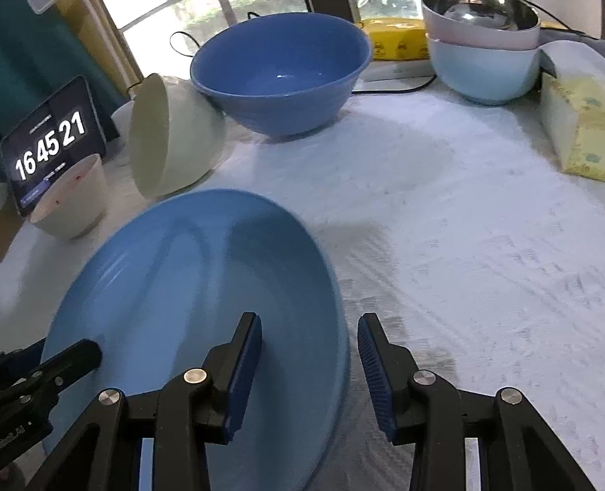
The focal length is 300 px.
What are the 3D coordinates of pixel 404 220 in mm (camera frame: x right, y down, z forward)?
(61, -15, 170)

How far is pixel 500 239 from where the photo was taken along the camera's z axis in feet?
0.459

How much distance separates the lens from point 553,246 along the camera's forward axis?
0.123 meters

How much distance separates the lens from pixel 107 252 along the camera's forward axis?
0.175 meters

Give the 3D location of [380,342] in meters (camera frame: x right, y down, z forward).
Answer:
(0.026, 0.033, 0.095)

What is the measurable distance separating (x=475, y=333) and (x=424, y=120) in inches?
7.78

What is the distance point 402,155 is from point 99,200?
317 millimetres

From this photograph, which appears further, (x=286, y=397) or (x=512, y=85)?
(x=512, y=85)

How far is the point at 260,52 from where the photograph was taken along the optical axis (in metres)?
0.270

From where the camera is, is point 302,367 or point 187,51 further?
point 187,51

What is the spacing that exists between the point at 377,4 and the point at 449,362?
82.88 inches

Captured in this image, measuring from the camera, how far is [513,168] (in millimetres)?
169

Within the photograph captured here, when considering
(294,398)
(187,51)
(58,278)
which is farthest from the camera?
(187,51)

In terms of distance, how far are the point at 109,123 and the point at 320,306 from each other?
1.750 feet

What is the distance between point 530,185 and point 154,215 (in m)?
0.252

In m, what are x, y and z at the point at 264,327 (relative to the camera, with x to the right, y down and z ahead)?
(-0.018, 0.038, 0.134)

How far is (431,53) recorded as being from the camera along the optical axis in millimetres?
226

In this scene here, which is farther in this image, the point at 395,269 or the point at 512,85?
the point at 512,85

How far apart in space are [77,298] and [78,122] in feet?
1.310

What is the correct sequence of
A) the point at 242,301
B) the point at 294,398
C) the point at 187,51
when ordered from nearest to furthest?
the point at 294,398 → the point at 242,301 → the point at 187,51

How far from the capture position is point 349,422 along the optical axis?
0.354 feet

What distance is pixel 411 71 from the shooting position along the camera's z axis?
0.985 ft

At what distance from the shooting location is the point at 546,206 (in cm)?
14.0
